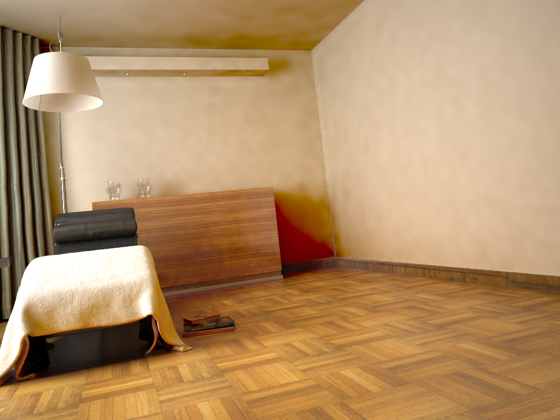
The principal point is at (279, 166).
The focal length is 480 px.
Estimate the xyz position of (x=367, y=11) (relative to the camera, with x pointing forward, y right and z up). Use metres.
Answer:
(4.39, 0.79, 1.41)

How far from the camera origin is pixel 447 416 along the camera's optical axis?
1.30 m

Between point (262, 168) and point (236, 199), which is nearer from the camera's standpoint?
point (236, 199)

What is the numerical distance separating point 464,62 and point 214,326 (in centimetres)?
234

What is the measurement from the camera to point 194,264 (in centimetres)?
443

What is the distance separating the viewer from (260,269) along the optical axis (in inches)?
182

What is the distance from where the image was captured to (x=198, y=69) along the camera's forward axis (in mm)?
4908

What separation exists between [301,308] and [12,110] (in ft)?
9.80

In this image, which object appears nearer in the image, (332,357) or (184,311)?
(332,357)

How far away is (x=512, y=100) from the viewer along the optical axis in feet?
9.49

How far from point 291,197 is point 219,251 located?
1.14 m

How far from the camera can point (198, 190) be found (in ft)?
16.3

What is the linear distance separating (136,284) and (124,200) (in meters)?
2.15

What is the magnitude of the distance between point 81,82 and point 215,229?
6.85 ft

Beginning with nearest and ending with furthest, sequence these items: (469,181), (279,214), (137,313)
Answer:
(137,313) < (469,181) < (279,214)

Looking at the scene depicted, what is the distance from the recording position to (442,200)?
3573 millimetres

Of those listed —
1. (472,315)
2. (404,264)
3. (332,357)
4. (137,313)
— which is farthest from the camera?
(404,264)

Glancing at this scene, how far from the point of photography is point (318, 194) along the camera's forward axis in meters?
5.39

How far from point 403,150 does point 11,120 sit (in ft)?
10.9

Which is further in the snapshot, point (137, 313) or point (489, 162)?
point (489, 162)

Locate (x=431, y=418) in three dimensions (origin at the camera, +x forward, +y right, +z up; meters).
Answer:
(1.30, 0.41, -0.68)

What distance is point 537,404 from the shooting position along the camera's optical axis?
131 centimetres

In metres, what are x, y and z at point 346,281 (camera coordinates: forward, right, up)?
(4.02, 0.55, -0.96)
